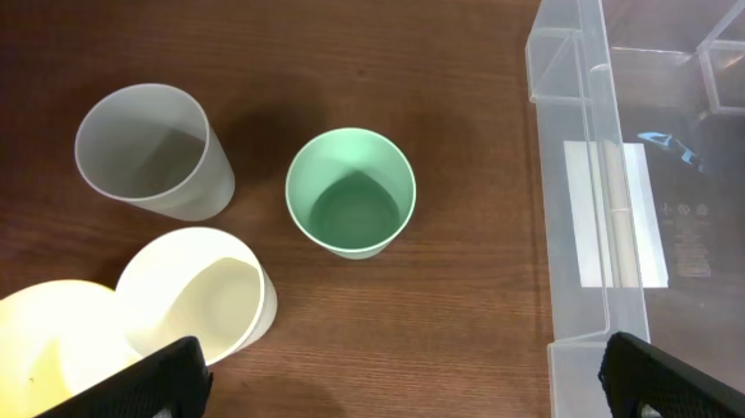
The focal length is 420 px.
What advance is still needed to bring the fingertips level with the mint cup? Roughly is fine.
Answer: Close to 22cm.
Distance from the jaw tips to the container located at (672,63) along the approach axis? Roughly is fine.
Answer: 34cm.
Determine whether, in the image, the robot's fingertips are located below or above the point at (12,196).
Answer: The robot's fingertips appear below the point at (12,196) in the image.
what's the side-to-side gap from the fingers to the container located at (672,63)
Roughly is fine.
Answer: 25cm to the right, more or less.
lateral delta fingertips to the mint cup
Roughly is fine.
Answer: For the mint cup: 4cm to the left.
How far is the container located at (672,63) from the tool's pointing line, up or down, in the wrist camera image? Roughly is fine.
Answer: Estimate: 3cm up.
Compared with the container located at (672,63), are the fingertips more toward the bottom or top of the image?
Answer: The fingertips are closer to the bottom edge than the container located at (672,63).
